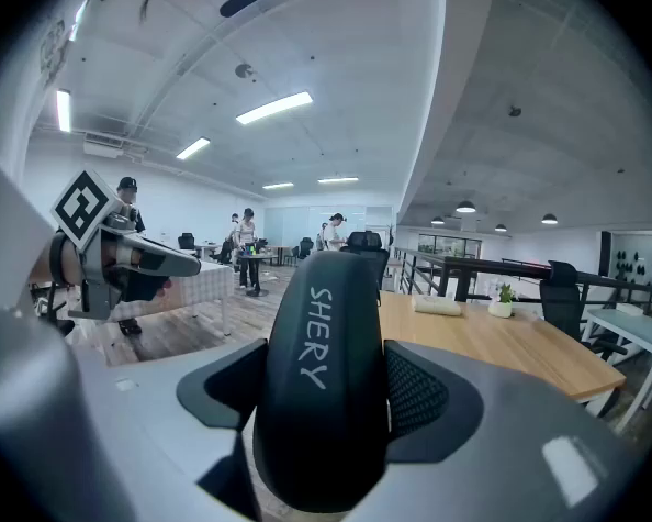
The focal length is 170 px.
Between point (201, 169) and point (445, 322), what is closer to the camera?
point (445, 322)

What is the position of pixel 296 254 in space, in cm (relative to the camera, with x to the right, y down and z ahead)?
(-106.9, -24.2, 599.2)

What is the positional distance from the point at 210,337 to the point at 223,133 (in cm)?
451.3

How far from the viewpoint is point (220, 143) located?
3495mm

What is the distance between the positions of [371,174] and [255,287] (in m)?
5.05

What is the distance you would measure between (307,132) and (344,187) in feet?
8.42

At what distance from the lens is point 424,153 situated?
1.53 m

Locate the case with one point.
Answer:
[322, 389]

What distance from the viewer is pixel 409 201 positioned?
12.310ft

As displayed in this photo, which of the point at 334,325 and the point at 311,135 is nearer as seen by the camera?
the point at 334,325

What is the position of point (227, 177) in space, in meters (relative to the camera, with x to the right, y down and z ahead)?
(-3.342, -2.832, 4.784)

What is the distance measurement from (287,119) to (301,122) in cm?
32.3

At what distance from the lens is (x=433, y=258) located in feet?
3.84

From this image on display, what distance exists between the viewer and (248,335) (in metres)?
1.65

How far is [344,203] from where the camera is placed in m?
5.64

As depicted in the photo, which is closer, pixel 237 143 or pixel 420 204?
pixel 237 143

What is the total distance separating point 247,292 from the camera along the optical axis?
294.9 cm

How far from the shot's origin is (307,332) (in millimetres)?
85
